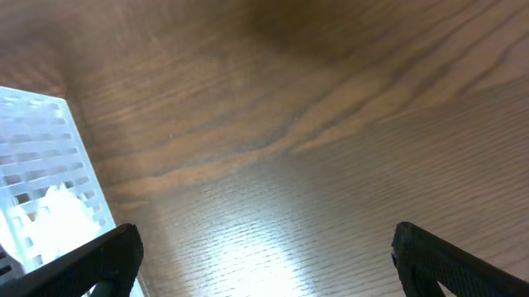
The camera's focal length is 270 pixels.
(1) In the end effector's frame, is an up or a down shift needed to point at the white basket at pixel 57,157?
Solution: down
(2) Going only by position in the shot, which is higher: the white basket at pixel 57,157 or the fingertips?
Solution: the white basket at pixel 57,157
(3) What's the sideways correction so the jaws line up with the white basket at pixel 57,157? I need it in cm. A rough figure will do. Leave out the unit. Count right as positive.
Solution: -17
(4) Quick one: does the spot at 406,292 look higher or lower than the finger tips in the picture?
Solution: lower
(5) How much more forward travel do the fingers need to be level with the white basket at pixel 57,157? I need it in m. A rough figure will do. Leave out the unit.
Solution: 0.12
